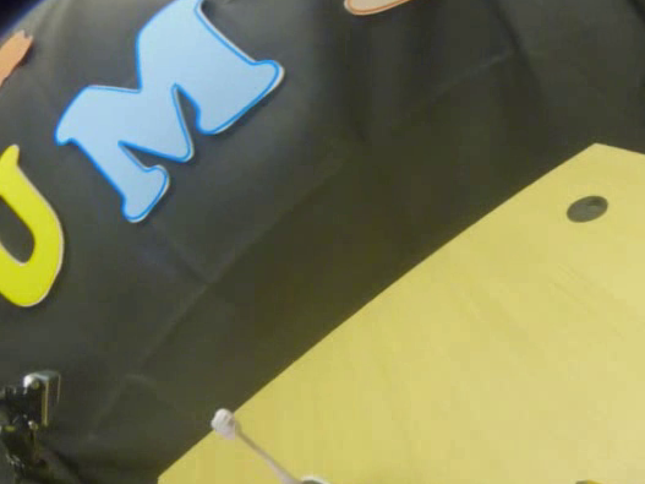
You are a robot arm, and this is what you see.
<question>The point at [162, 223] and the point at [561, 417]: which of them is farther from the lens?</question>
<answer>The point at [162, 223] is deeper.</answer>
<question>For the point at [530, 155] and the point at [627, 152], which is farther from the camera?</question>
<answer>My answer is the point at [530, 155].</answer>
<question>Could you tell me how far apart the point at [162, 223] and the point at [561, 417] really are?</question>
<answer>59.5 cm or so.</answer>
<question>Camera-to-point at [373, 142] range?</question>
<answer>The point at [373, 142] sits about 55.7 cm away.</answer>
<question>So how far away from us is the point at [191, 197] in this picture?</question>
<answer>About 57.8 cm from the camera.</answer>
